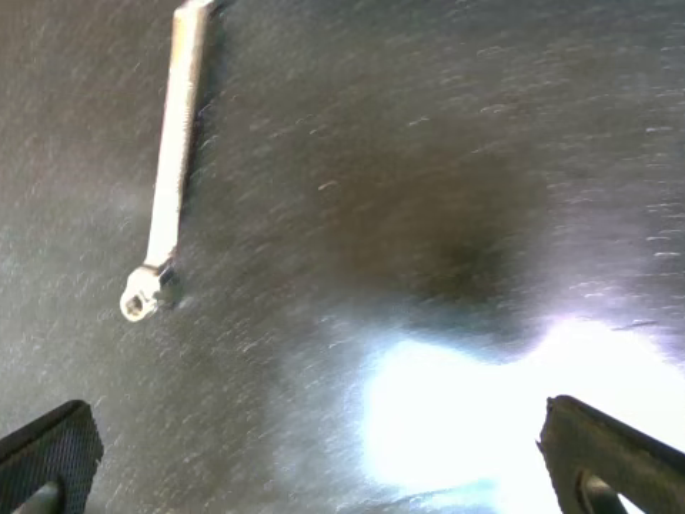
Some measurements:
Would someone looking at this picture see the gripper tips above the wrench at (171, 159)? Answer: No.
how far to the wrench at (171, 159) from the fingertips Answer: 0.190 m.
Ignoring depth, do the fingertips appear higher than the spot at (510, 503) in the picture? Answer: Yes.
